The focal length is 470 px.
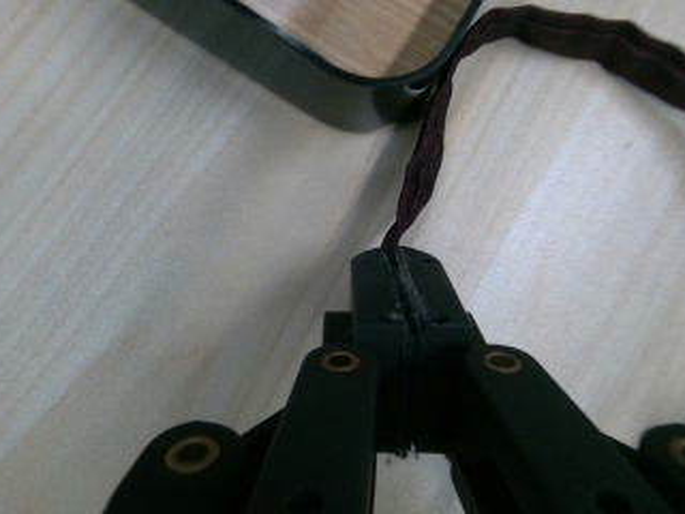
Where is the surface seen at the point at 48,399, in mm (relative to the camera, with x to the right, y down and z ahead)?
(-70, 34, 111)

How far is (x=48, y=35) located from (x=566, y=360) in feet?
0.518

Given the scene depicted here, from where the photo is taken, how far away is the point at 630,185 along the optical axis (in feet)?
0.426

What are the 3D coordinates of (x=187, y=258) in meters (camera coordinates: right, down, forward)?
(-0.038, 0.000, 0.116)

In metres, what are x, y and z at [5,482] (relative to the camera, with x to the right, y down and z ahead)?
(-0.078, 0.052, 0.109)

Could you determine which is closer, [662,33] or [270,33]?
[270,33]

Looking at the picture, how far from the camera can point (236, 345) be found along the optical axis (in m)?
0.116

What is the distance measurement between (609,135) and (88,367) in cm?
15.1

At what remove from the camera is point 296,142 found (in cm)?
12.1

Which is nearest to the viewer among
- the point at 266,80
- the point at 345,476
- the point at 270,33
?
the point at 345,476

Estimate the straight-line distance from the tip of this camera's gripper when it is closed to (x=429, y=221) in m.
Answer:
0.022

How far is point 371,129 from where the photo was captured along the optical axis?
0.396 feet

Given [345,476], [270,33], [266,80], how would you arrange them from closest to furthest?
1. [345,476]
2. [270,33]
3. [266,80]

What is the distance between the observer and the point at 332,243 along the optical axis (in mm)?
120

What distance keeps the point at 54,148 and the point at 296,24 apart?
67mm

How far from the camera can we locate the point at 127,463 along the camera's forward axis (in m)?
0.111

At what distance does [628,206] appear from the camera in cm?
12.9

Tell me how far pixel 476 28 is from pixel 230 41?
64mm

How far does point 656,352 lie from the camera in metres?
0.127

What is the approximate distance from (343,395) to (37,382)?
86 millimetres

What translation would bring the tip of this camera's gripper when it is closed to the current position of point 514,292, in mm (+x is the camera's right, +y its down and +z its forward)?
(35, 2, 11)

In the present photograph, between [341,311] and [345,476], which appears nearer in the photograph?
[345,476]

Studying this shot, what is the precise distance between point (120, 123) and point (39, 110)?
0.064ft

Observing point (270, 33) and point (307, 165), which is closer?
point (270, 33)

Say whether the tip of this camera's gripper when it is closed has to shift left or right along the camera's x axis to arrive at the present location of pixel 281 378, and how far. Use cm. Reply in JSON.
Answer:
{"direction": "left", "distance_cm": 2.7}

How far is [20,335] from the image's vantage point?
0.111 metres

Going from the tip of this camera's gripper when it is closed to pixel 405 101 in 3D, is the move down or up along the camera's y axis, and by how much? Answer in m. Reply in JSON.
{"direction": "up", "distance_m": 0.043}
